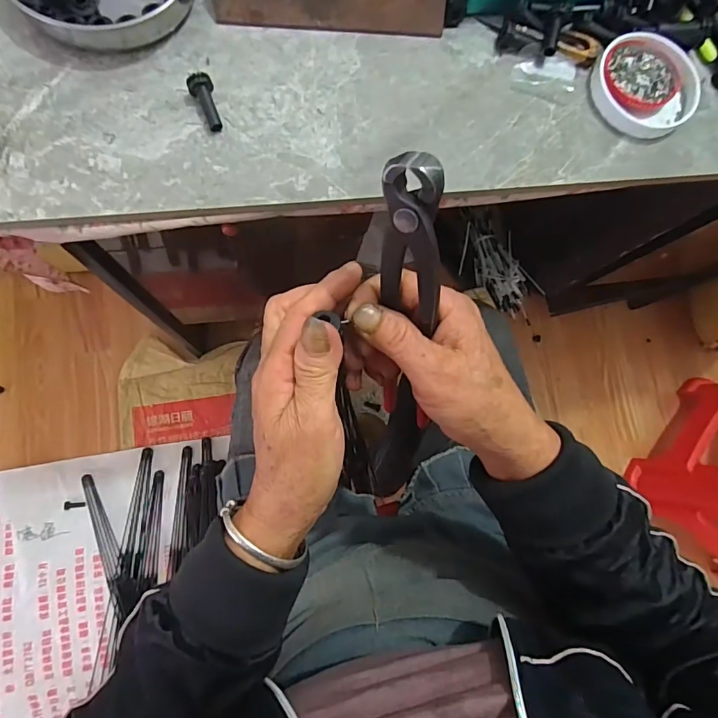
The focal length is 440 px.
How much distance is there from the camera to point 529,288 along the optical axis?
1182 mm

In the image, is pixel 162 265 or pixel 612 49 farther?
pixel 162 265

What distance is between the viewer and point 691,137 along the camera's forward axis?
39.9cm

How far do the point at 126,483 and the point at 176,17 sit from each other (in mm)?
942

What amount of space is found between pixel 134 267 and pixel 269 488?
1.058 m

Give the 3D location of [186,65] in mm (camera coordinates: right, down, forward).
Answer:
(-134, -228, 346)

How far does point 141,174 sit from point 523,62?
1.091 ft

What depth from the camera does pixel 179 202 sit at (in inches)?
12.77

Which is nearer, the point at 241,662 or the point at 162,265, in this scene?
the point at 241,662

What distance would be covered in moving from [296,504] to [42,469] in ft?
3.369

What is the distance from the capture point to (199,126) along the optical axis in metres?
0.336

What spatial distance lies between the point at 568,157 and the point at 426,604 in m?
0.375

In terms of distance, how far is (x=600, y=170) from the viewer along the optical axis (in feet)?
1.247

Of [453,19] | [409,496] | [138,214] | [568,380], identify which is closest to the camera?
[138,214]

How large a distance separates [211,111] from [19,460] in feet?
3.369

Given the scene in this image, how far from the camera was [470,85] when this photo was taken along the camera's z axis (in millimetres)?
377

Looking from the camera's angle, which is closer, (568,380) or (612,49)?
(612,49)

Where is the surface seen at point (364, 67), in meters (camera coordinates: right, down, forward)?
(0.004, -0.238, 0.365)

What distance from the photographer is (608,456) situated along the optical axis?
1228 millimetres

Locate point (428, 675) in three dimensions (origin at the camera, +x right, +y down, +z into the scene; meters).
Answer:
(0.038, 0.174, 0.243)

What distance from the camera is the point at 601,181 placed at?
0.380 metres

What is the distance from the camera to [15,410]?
1020 millimetres

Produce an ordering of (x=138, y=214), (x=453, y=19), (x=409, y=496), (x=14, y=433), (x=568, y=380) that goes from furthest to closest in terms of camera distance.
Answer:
(x=568, y=380) → (x=14, y=433) → (x=409, y=496) → (x=453, y=19) → (x=138, y=214)
